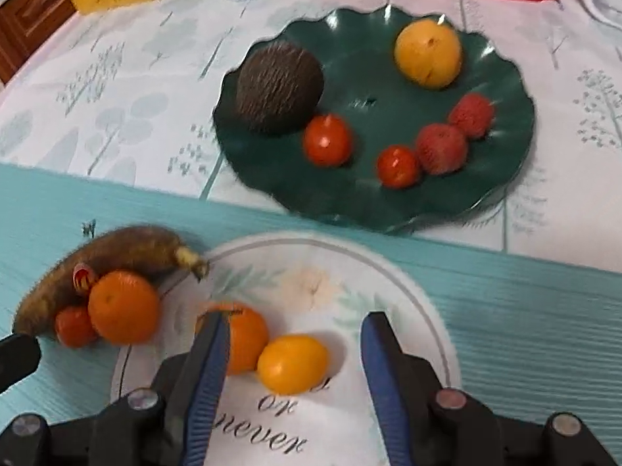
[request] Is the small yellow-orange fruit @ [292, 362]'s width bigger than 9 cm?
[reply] No
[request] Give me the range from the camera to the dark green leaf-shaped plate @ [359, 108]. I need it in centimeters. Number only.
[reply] 29.9
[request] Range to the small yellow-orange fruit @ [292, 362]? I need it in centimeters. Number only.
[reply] 18.8
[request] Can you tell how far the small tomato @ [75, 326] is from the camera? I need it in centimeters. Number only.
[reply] 22.5
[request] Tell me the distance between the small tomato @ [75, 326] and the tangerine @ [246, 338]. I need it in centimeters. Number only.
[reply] 12.0
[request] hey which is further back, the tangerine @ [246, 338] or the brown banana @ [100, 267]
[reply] brown banana
